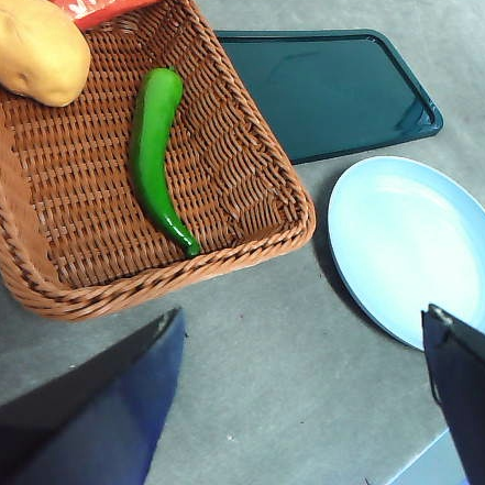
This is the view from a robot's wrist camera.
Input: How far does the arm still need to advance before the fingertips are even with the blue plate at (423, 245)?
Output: 0.32 m.
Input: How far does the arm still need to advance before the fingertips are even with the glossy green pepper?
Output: 0.23 m.
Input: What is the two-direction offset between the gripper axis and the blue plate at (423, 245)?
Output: Right 0.11 m, down 0.11 m.
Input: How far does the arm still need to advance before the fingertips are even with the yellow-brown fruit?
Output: 0.23 m.
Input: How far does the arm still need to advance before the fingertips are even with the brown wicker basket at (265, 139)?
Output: 0.26 m.
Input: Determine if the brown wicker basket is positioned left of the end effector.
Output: Yep.
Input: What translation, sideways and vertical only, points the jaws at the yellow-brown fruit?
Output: Left 0.18 m, up 0.07 m.
